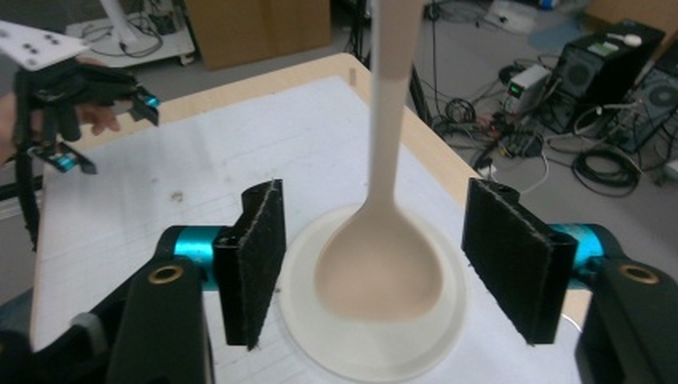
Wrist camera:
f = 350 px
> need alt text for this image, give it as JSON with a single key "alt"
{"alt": "Robot gripper jaws around a beige long-handled utensil above a white disc on a table, with cables and equipment on the floor behind"}
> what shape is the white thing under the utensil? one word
Round
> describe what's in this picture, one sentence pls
A wrist-camera view of two black gripper jaws on either side of a beige ladle or spoon over a round white plate-like disc, on a white-covered table in a cluttered lab.
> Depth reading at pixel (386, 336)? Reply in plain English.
The camera is 0.343m from pixel (386, 336).
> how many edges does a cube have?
12 edges
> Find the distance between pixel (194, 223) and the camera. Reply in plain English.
About 0.454m.
